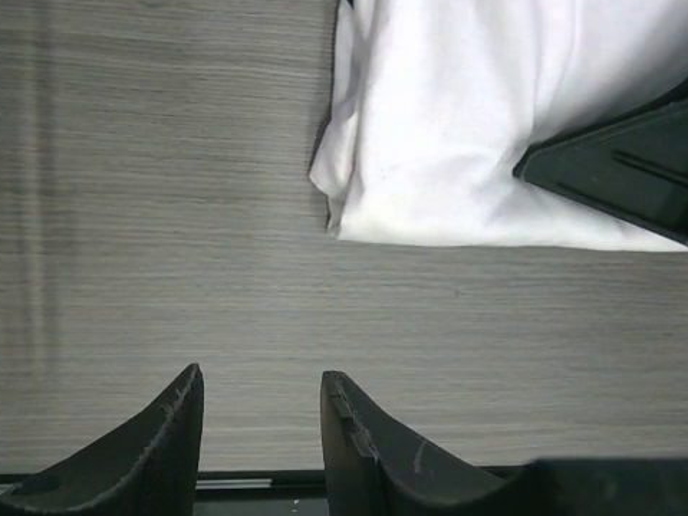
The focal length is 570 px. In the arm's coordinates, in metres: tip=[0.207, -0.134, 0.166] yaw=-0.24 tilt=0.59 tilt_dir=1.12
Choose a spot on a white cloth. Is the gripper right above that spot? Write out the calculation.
White cloth: at (467, 63)
Going straight down, the gripper lands at: (227, 260)
Error right in the picture ≈ 0.102 m
Error up in the picture ≈ 0.093 m
Picture right, in the arm's axes = (cos(yaw), sin(yaw)) = (cos(-0.24), sin(-0.24)) = (0.971, -0.238)
Picture up, in the arm's axes = (-sin(yaw), cos(yaw)) = (0.238, 0.971)
Move = error right · picture right + error up · picture up = 0.102 · (0.971, -0.238) + 0.093 · (0.238, 0.971) = (0.121, 0.066) m
New position = tip + move = (0.207, -0.134) + (0.121, 0.066) = (0.328, -0.068) m
Length of the move = √(0.121² + 0.066²) = 0.138 m
Lined up (within 0.02 m)? 0.138 ≥ 0.02, so no
